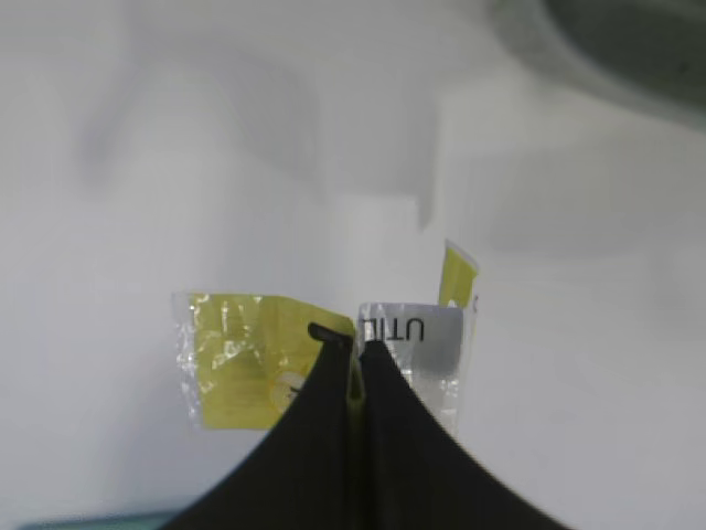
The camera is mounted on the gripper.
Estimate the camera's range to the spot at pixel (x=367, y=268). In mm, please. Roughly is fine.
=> 219 mm from the camera.
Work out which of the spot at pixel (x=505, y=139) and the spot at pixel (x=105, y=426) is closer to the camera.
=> The spot at pixel (x=505, y=139) is in front.
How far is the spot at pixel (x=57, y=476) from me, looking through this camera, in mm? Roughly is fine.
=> 249 mm.
